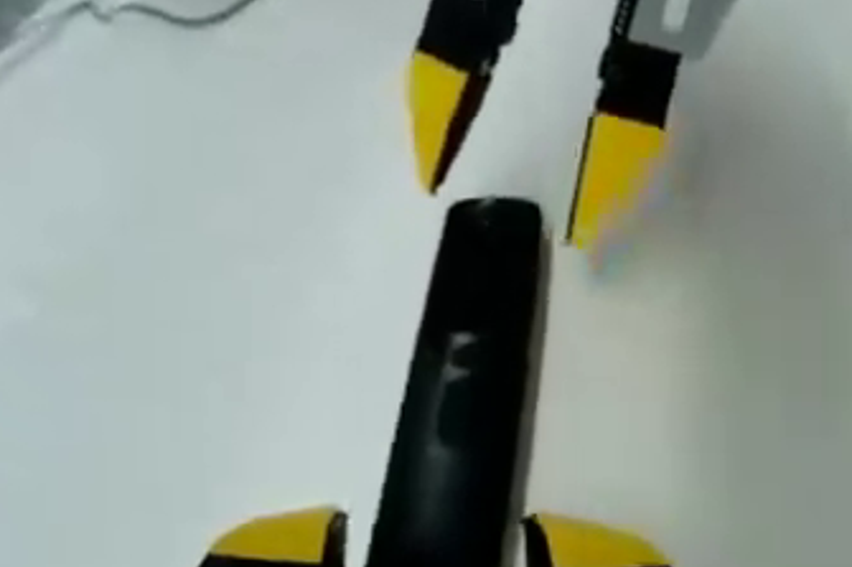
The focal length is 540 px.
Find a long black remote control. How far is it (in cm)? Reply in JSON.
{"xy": [446, 517], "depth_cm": 14.6}
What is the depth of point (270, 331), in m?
0.211
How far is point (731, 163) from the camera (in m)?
0.224
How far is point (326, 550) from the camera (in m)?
0.085
